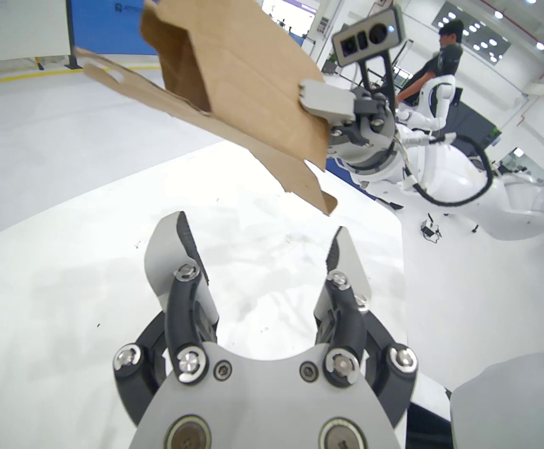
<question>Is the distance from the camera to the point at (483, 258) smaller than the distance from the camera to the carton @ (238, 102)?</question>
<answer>Nope</answer>
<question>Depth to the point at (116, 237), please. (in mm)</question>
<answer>291 mm from the camera.</answer>
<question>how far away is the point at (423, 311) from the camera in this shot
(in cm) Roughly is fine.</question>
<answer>Estimated at 154 cm.</answer>
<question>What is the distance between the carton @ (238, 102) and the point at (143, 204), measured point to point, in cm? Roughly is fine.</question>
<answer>Somewhere around 31 cm.</answer>
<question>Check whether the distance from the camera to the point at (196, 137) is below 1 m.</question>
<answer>Nope</answer>
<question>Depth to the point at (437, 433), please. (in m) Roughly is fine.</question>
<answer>Estimated at 0.53 m.</answer>
